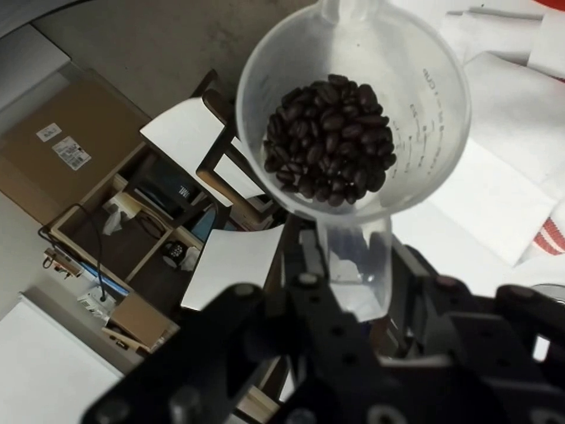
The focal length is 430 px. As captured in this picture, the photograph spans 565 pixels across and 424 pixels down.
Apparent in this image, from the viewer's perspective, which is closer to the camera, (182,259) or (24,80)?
(182,259)

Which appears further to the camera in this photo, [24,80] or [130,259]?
[24,80]

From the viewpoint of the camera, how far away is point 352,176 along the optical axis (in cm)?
16.4

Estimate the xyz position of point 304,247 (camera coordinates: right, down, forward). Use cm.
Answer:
(0.8, 1.2, 15.3)

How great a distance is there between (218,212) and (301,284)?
1.573 metres

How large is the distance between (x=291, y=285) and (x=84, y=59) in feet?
8.794

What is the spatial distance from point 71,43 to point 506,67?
2500 mm

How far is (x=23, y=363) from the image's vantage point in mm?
1971

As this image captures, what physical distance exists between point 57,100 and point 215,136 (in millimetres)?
1489

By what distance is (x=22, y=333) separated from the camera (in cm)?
201.2

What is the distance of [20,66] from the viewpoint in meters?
2.295

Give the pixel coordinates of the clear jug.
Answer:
[419,105]

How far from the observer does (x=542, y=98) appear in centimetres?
35.5

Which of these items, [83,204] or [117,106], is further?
[117,106]

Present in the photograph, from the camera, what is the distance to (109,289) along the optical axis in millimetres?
1811

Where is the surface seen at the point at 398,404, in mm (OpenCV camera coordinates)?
(20, 34, 77)

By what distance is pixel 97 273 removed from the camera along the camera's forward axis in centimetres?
179.7

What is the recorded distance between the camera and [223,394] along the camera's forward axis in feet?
0.340
